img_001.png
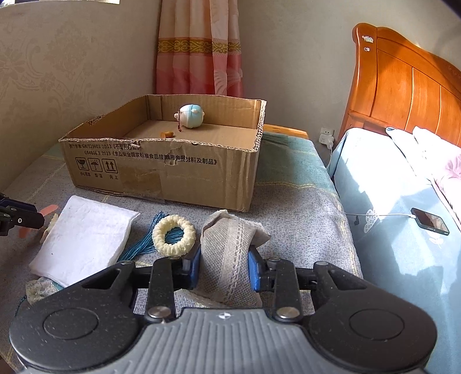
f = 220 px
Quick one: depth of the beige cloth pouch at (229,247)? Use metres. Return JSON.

{"answer_m": 0.135}

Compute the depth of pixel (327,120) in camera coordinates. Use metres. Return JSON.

{"answer_m": 1.158}

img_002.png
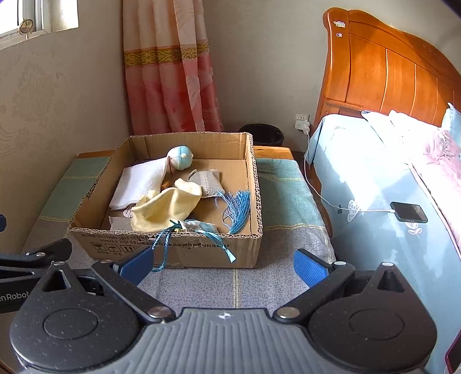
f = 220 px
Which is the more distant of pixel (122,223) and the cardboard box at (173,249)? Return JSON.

{"answer": "pixel (122,223)"}

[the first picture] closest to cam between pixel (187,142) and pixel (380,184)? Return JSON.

{"answer": "pixel (187,142)"}

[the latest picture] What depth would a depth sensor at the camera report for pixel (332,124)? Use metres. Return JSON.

{"answer_m": 0.941}

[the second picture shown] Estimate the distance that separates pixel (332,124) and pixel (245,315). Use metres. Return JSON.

{"answer_m": 1.062}

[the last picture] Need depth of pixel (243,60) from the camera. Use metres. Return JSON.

{"answer_m": 1.023}

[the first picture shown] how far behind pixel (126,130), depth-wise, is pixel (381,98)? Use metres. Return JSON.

{"answer_m": 0.479}

